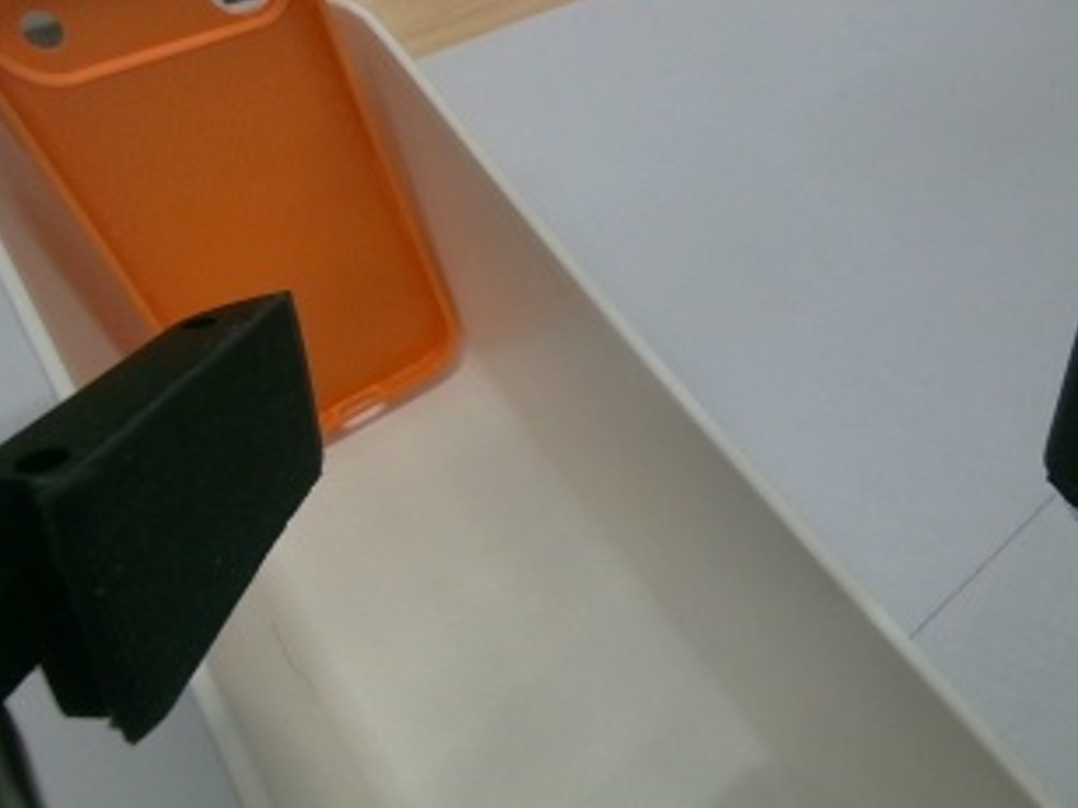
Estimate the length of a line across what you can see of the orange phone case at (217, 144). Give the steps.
Physical size ≈ 7.5 cm
Endpoints: (87, 230), (344, 61)
Apparent size = sqrt((344 - 87)^2 + (230 - 61)^2) = 308 px
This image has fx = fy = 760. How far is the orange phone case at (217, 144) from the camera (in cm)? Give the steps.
Depth = focal length * physical size / apparent size = 760 * 7.5 / 308 = 18.5 cm
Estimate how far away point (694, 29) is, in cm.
36.1
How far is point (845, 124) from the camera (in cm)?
33.9
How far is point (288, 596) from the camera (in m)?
0.21
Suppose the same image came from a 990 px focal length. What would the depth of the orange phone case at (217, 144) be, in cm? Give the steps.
Depth = focal length * physical size / apparent size = 990 * 7.5 / 308 = 24.1 cm
